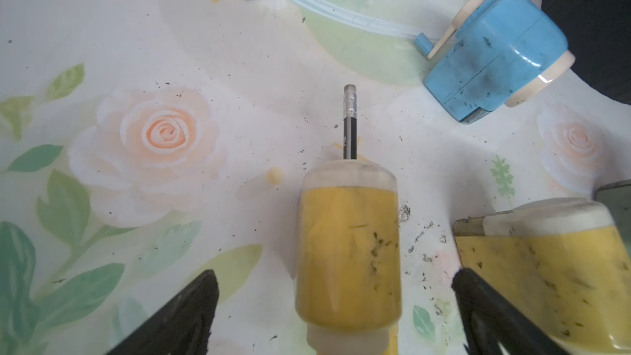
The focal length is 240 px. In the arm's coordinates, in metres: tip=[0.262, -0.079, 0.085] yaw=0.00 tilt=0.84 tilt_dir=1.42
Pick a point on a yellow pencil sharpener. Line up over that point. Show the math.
Yellow pencil sharpener: at (348, 256)
Where the gripper would land: (340, 285)
Error right in the picture ≈ 0.002 m
Error up in the picture ≈ 0.010 m
Picture right, in the arm's axes = (cos(yaw), sin(yaw)) = (cos(0.00), sin(0.00)) = (1.000, 0.000)
Picture up, in the arm's axes = (-sin(yaw), cos(yaw)) = (0.000, 1.000)
Move = error right × picture right + error up × picture up = 0.002 × (1.000, 0.000) + 0.010 × (0.000, 1.000) = (0.002, 0.010) m
New position = tip + move = (0.262, -0.079) + (0.002, 0.010) = (0.264, -0.069) m
Distance to move = √(0.002² + 0.010²) = 0.010 m
Lined up before moving (within 0.02 m)? 0.010 < 0.02, so yes
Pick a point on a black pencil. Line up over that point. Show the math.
Black pencil: at (350, 124)
Where the gripper would land: (340, 285)
Error right in the picture ≈ 0.008 m
Error up in the picture ≈ 0.072 m
Picture right, in the arm's axes = (cos(yaw), sin(yaw)) = (cos(0.00), sin(0.00)) = (1.000, 0.000)
Picture up, in the arm's axes = (-sin(yaw), cos(yaw)) = (0.000, 1.000)
Move = error right × picture right + error up × picture up = 0.008 × (1.000, 0.000) + 0.072 × (0.000, 1.000) = (0.008, 0.072) m
New position = tip + move = (0.262, -0.079) + (0.008, 0.072) = (0.270, -0.007) m
Distance to move = √(0.008² + 0.072²) = 0.072 m
Lined up before moving (within 0.02 m)? 0.072 ≥ 0.02, so no
